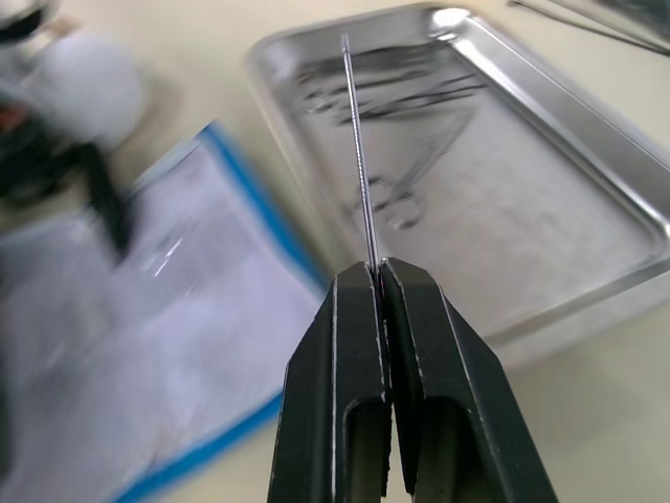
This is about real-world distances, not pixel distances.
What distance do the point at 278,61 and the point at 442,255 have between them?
0.213m

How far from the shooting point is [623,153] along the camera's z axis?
261 millimetres

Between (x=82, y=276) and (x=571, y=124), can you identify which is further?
(x=571, y=124)

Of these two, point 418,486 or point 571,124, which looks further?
point 571,124

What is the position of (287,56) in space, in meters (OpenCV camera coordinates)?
(-0.039, -0.156, 0.335)

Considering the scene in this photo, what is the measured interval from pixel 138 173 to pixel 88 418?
0.152 metres

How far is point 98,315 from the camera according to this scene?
0.656 feet

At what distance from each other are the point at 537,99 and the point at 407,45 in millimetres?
126

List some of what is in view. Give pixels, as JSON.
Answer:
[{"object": "thin probe", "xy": [360, 157]}]

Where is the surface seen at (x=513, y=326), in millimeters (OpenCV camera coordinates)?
(90, 40, 205)

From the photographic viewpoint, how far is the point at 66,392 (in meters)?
0.178

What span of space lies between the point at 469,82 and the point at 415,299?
31.8 centimetres

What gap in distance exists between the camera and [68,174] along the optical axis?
26.1cm

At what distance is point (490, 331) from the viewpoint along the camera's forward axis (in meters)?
0.203

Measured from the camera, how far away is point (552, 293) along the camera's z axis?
0.219 meters

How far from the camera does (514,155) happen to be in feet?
0.934

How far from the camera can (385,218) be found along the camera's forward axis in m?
0.246

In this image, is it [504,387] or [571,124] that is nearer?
[504,387]
